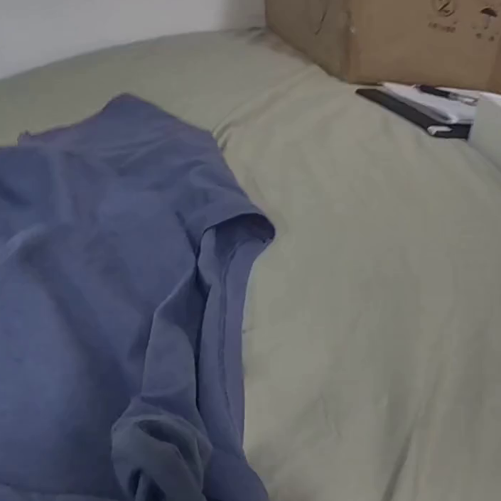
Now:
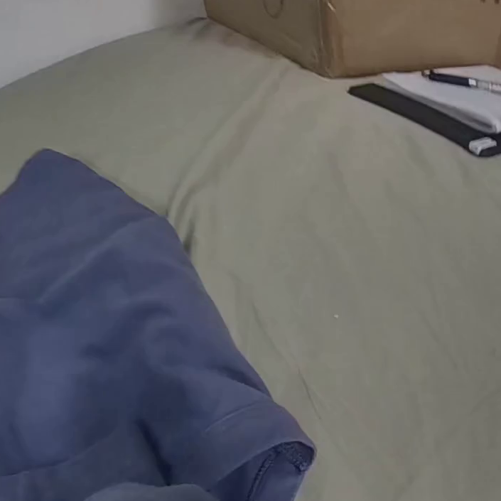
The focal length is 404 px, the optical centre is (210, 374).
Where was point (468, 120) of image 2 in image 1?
[433, 114]
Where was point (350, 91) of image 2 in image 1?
[357, 91]
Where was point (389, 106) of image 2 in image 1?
[381, 103]
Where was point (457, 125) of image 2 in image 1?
[424, 117]
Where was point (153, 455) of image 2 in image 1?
[181, 221]
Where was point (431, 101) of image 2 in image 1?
[411, 101]
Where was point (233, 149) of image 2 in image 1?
[261, 110]
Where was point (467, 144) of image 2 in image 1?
[427, 128]
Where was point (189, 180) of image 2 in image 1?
[227, 122]
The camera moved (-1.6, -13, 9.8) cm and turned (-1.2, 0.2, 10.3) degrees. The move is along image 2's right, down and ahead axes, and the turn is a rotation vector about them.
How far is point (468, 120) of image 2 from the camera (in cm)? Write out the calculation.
In image 1: (433, 114)
Lens distortion: too large to triangulate
Depth ~ 24.2 cm
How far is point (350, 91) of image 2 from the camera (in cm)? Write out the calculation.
In image 1: (357, 91)
Lens distortion: too large to triangulate
Depth ~ 31.1 cm
